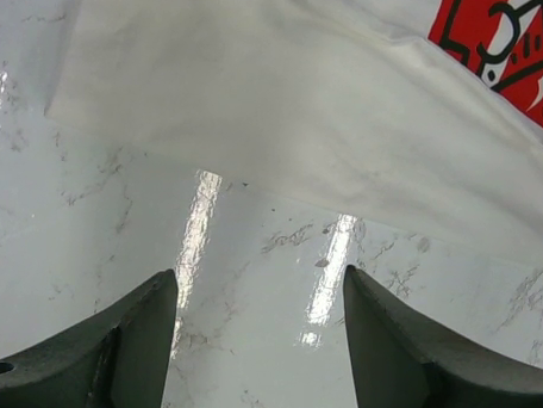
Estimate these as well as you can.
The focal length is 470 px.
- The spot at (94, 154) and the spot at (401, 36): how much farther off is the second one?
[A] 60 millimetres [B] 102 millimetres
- A
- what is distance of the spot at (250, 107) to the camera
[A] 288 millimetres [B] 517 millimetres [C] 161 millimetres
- A
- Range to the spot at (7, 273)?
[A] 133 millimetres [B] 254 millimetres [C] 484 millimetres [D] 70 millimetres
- B
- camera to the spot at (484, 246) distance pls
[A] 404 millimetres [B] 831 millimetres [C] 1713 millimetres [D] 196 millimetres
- A
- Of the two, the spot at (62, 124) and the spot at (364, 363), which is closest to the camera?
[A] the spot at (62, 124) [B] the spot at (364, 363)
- B
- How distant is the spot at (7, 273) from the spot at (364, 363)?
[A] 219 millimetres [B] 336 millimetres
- A
